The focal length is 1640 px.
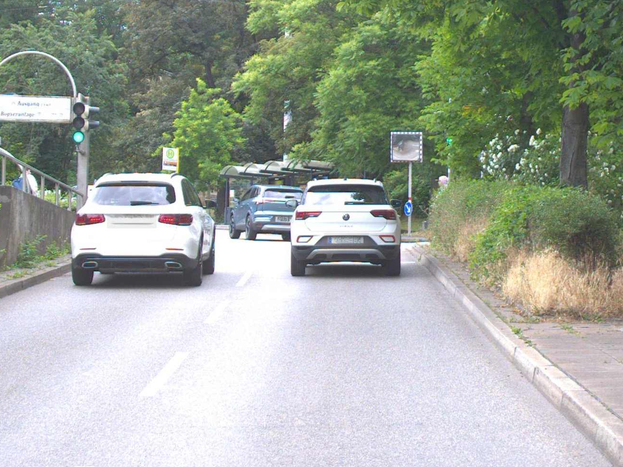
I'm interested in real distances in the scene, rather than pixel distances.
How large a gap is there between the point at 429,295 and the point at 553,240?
350cm

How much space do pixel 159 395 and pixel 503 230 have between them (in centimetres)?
1130

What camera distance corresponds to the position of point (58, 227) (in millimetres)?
27261

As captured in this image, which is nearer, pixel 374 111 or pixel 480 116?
pixel 480 116

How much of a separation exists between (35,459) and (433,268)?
1999cm

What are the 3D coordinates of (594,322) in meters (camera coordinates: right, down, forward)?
(2.85, 0.90, 16.45)

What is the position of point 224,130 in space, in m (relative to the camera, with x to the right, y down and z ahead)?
(-4.12, -4.84, 77.76)

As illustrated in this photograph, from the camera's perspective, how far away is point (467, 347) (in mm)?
15771

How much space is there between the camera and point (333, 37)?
5923 centimetres

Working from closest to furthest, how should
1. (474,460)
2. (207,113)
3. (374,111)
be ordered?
(474,460) < (374,111) < (207,113)

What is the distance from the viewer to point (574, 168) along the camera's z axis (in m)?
27.4

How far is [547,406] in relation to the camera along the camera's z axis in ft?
37.9

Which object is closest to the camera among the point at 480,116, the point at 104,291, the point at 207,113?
the point at 104,291

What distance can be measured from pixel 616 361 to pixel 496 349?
2.53 metres

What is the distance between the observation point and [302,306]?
20.5 metres

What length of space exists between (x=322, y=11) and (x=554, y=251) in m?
37.2

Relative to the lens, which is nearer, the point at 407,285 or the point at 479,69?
the point at 407,285

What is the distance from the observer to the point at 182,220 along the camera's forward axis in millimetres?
22610

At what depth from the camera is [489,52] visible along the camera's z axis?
31.2 metres

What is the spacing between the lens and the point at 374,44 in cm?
5457

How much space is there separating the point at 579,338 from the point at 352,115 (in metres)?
43.3

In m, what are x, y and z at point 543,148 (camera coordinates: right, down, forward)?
(4.49, -1.64, 31.48)

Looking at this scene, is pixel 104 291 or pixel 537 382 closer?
pixel 537 382
